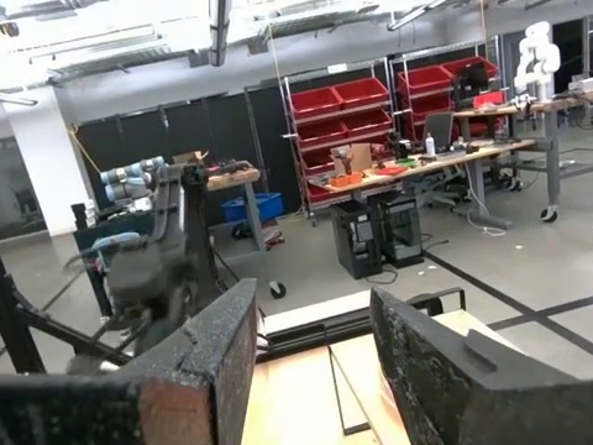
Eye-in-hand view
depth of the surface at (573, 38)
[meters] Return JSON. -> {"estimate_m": 4.71}
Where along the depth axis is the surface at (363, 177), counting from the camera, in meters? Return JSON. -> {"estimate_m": 3.10}
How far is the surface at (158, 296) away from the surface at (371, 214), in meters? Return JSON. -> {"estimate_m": 2.64}
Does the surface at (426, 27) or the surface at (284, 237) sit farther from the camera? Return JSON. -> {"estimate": "surface at (426, 27)"}
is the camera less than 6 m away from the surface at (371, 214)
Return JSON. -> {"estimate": true}
